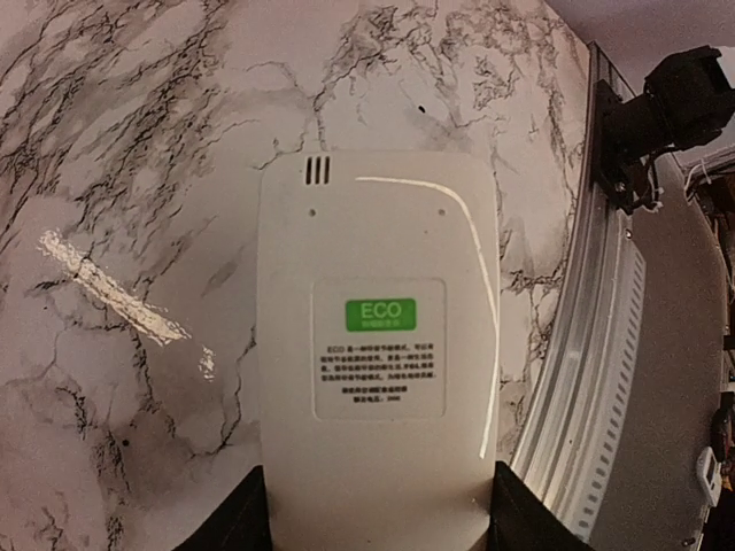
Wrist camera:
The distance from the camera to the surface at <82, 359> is 118 millimetres.
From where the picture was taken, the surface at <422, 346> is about 80 millimetres away.
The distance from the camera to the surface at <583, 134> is 331 millimetres.
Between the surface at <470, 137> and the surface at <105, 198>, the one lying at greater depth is the surface at <470, 137>.
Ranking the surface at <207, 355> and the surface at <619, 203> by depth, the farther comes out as the surface at <619, 203>.
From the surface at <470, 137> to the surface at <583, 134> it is 180 millimetres.
